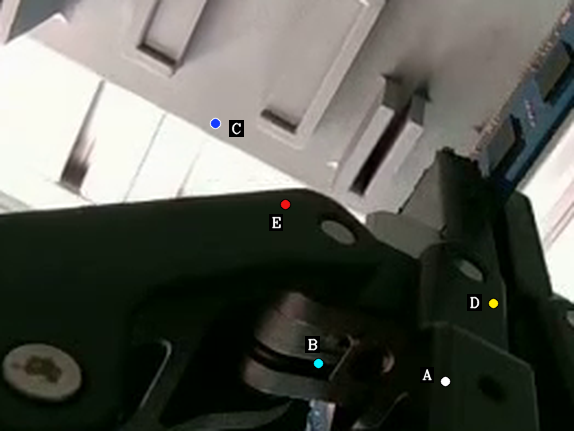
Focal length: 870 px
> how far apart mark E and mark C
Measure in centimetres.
Straight line: 18.9 cm.
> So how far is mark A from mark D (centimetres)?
Best guess: 3.1 cm.
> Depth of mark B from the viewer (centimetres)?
Somewhere near 11.6 cm.
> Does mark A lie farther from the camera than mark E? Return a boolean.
false
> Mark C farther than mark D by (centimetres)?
Roughly 18.5 cm.
